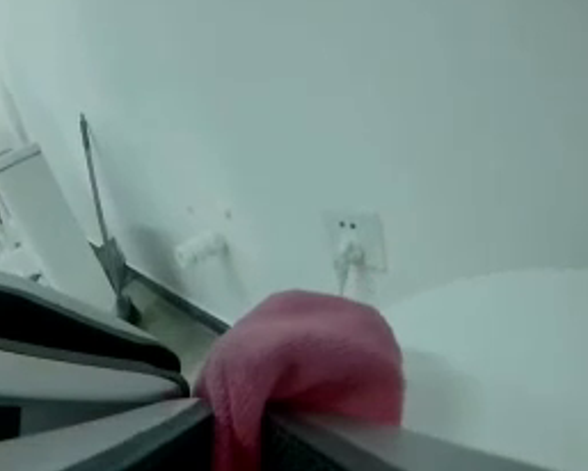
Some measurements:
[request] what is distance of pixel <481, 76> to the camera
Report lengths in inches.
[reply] I'd say 10.4 inches.
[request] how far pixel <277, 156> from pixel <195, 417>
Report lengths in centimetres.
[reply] That's roughly 41.4 centimetres.
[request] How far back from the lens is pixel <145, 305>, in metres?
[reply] Roughly 1.270 metres.
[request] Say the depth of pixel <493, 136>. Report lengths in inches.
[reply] 11.1 inches or so.
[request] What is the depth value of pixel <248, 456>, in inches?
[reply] 3.7 inches from the camera.
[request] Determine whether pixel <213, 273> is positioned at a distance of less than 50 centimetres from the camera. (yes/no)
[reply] no
